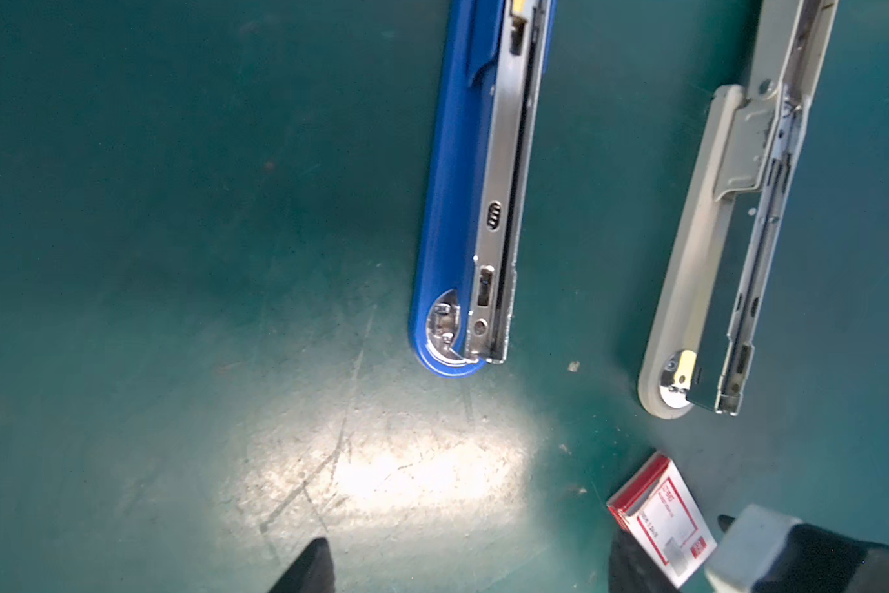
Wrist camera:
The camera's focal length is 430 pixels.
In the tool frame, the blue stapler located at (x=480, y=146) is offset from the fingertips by 0.2 inches right, 2.4 inches up and 3.7 inches forward.
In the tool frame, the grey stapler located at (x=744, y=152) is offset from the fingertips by 5.0 inches right, 2.0 inches up and 5.4 inches forward.
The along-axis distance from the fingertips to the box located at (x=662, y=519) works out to 3.6 inches.
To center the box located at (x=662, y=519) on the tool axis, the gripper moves 4.1 inches right and 4.6 inches down.
